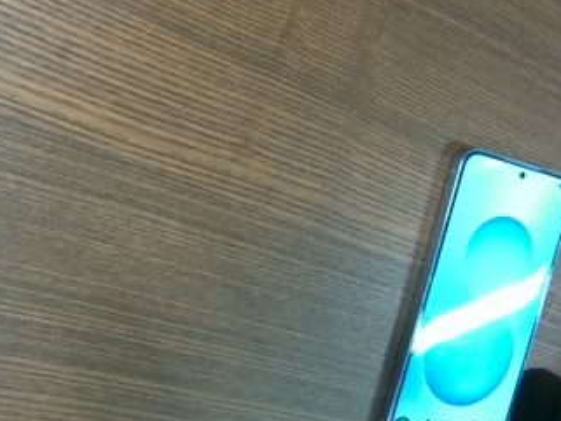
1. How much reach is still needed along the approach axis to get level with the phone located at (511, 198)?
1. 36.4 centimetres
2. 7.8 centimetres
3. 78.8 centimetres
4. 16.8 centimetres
4
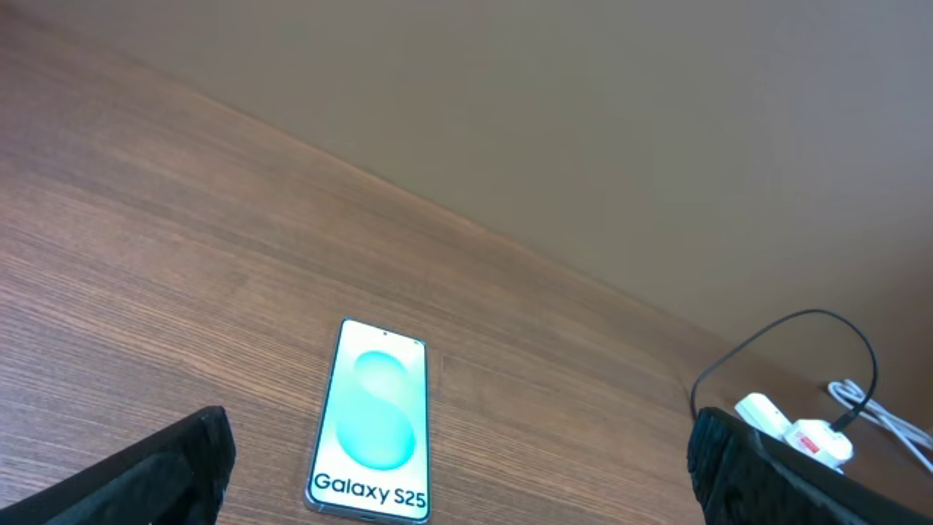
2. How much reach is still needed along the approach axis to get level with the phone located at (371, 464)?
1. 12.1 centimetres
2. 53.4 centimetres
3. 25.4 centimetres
1
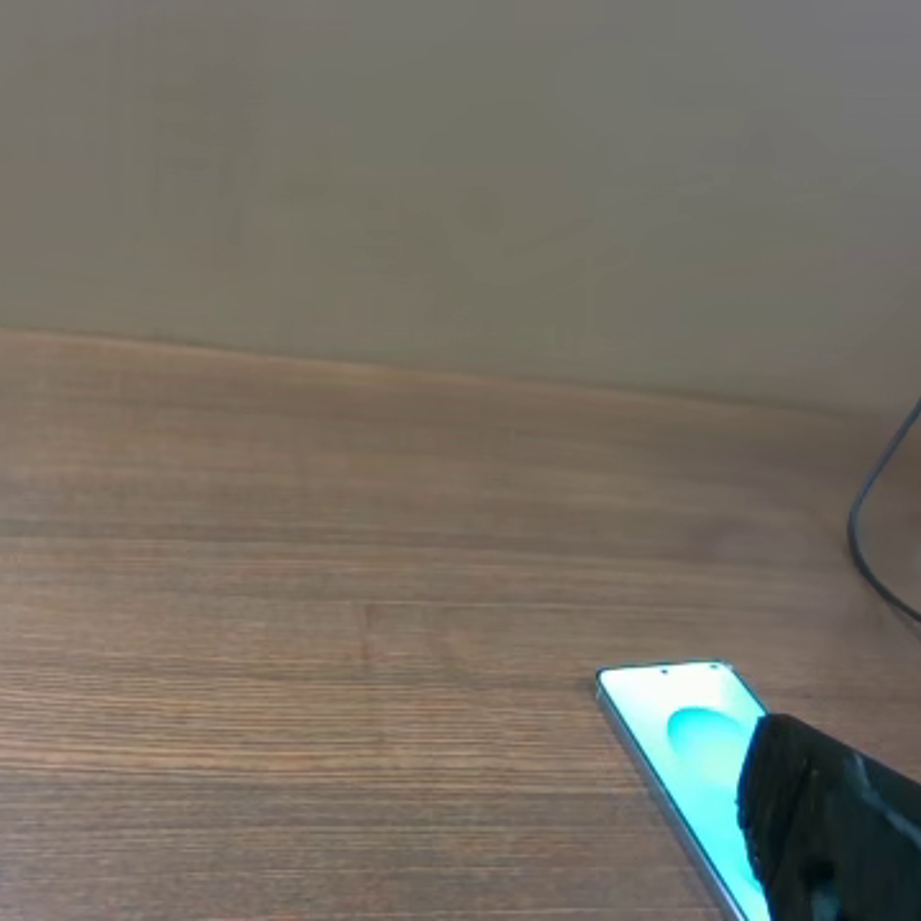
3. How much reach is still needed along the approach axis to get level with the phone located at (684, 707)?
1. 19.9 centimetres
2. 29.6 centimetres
1
